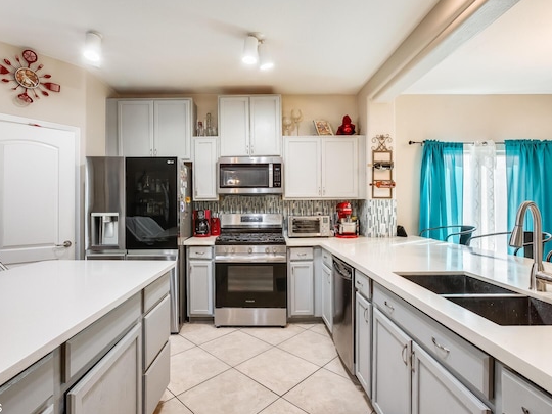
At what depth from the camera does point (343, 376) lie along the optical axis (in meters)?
2.19

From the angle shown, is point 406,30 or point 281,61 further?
point 281,61

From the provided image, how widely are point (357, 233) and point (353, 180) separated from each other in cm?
63

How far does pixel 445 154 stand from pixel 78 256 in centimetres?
433

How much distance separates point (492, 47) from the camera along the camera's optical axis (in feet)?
8.94

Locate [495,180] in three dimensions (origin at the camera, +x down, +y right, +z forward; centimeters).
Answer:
(-33, 271, 381)

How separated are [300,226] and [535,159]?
121 inches

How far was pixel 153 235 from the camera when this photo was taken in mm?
2782

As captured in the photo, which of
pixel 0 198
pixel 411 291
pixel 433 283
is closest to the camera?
pixel 411 291

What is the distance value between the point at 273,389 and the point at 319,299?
1235mm

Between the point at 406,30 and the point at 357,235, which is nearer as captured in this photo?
the point at 406,30

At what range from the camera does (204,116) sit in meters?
3.62

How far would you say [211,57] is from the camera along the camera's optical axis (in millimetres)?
2684

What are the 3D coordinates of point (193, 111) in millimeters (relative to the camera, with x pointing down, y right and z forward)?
(-1146, -1004, 3438)

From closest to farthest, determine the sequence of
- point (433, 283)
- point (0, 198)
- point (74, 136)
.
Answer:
point (433, 283) < point (0, 198) < point (74, 136)

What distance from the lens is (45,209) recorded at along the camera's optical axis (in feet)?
8.37

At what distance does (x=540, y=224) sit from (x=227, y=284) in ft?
7.95

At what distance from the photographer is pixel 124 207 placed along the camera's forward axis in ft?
8.94

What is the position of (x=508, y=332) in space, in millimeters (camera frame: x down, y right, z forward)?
(375, 689, 914)

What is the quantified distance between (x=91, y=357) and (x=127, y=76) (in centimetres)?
298

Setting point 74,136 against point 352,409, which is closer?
point 352,409

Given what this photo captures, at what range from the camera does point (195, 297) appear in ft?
9.84

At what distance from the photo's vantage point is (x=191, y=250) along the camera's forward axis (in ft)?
9.76
